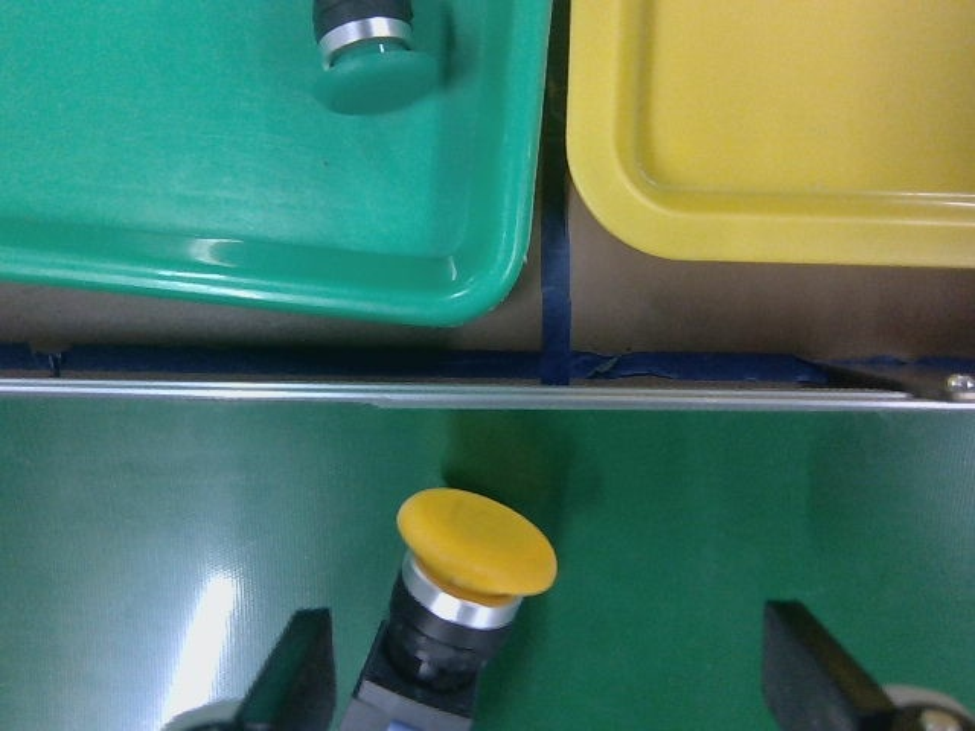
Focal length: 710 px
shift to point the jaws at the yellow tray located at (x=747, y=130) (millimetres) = right 72, up 126
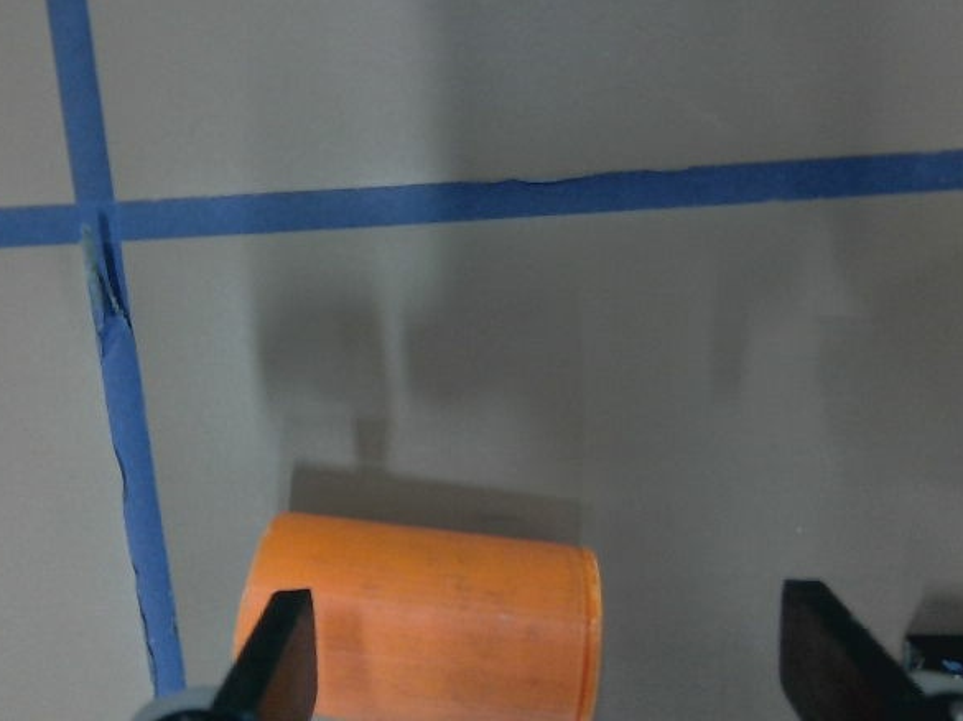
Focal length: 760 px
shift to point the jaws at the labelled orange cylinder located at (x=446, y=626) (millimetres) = left 20, down 10
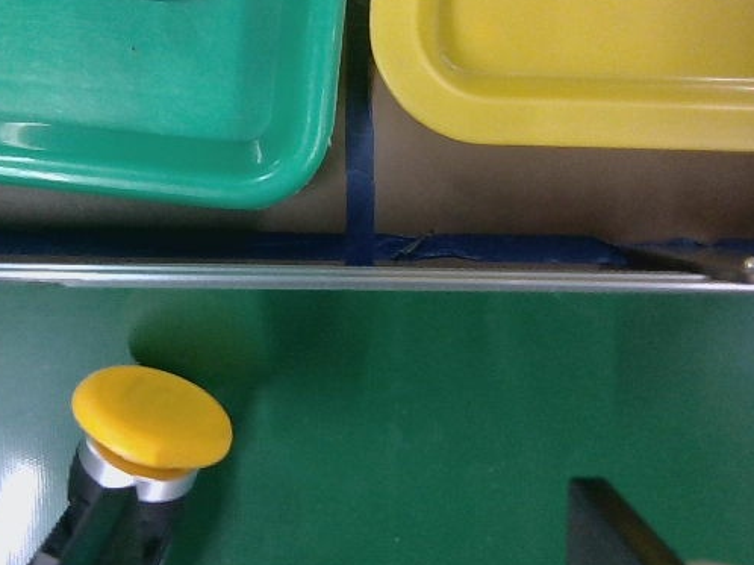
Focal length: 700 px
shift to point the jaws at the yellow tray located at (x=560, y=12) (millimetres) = right 76, up 126
